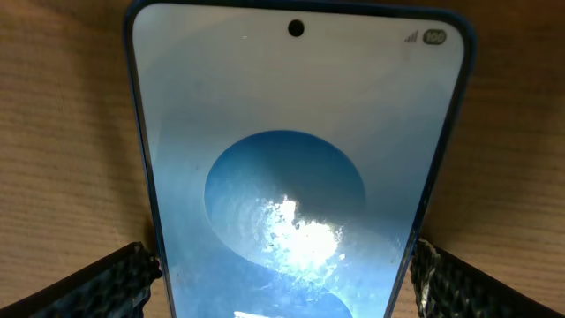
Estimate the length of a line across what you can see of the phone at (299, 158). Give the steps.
True size ≈ 7.8 cm
Edge pixels: (144, 158), (440, 158)
Size in the image = 440 − 144 = 296 px
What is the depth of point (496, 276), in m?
0.09
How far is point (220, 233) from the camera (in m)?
0.08
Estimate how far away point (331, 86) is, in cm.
6.7
